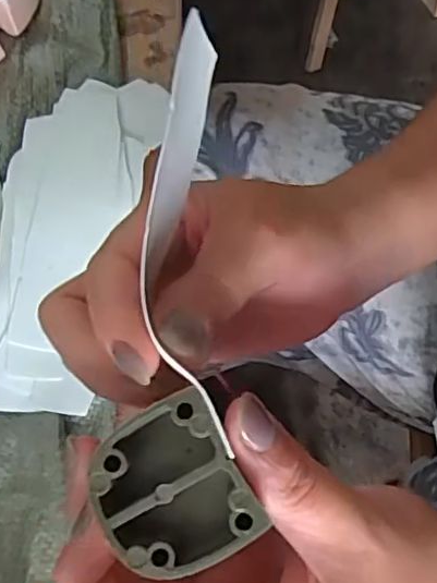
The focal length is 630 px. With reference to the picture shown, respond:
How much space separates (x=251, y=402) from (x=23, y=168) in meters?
0.206

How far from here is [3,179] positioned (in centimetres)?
33.2

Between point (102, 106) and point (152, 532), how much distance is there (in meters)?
0.229

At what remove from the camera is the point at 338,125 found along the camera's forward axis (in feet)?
1.533

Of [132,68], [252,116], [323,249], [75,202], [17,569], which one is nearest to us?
[323,249]

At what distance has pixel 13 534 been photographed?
0.289 meters

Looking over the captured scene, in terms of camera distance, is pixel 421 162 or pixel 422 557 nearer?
pixel 422 557

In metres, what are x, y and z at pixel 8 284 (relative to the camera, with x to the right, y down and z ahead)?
(-0.102, -0.003, 0.308)

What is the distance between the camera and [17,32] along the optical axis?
0.357 m

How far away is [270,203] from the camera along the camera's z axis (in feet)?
0.739

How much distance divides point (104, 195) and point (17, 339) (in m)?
0.082

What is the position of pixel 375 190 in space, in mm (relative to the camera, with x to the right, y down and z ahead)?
(67, -43, 265)

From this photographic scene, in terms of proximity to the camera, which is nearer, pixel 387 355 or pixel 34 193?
pixel 34 193

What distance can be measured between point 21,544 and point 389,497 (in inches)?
6.87

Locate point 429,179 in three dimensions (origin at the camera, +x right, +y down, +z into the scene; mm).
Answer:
(98, -52, 285)

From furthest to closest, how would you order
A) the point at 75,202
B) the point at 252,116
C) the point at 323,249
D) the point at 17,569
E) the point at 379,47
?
the point at 379,47
the point at 252,116
the point at 75,202
the point at 17,569
the point at 323,249

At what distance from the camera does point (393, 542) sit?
7.17 inches

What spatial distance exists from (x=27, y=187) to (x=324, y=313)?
0.163 metres

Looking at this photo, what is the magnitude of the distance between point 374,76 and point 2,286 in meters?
0.980

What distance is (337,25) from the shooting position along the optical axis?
3.648 ft

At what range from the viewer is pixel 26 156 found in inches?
12.84

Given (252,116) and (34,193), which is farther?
(252,116)

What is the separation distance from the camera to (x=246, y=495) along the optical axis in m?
0.168
